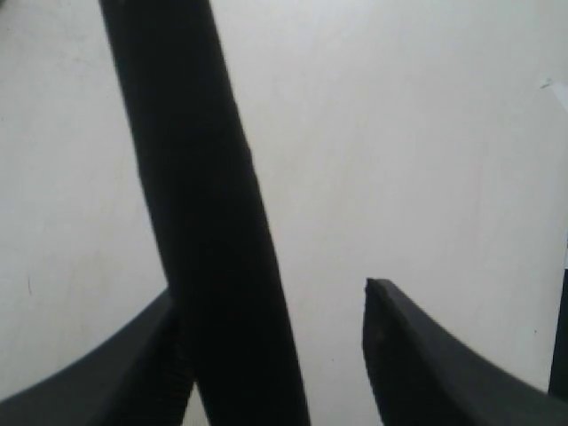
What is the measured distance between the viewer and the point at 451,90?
0.282 m

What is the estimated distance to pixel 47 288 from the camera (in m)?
0.196

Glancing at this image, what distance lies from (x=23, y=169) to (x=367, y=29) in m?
0.206

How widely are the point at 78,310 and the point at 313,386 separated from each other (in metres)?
0.119

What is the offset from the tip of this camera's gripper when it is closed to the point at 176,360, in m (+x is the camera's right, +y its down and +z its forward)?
(-0.025, 0.004, -0.025)

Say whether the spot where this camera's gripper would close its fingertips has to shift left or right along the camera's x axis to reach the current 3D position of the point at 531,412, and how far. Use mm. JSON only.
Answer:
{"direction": "right", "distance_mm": 33}

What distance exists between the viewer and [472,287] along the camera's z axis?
0.260 m

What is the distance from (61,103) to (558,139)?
30.7 centimetres

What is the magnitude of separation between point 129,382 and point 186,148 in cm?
3.8

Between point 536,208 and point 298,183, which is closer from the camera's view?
point 298,183

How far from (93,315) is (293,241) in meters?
0.102

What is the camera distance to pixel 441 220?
10.32 inches

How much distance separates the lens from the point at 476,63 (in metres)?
0.292

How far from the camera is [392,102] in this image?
10.52 inches

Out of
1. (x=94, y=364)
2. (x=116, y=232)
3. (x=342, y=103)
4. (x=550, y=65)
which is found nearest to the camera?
(x=94, y=364)

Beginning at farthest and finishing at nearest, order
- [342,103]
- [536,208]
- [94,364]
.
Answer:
[536,208]
[342,103]
[94,364]

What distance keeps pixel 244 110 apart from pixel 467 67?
0.155m

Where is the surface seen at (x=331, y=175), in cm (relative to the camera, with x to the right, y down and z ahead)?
(2.8, -1.0, 24.7)

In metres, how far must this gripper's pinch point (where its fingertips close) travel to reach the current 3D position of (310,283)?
0.114

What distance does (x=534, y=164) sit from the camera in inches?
11.42

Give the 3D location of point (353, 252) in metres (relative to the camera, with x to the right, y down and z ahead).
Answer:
(0.039, 0.033, 0.242)

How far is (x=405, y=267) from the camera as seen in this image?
0.819ft

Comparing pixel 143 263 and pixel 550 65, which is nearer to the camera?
pixel 143 263

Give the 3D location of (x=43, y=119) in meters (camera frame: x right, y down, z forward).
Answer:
(-0.113, -0.035, 0.209)

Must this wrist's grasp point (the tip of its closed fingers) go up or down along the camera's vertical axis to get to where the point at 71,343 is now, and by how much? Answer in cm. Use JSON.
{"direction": "down", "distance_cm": 3.4}

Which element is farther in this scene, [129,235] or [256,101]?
[256,101]

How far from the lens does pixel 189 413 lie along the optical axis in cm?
20.4
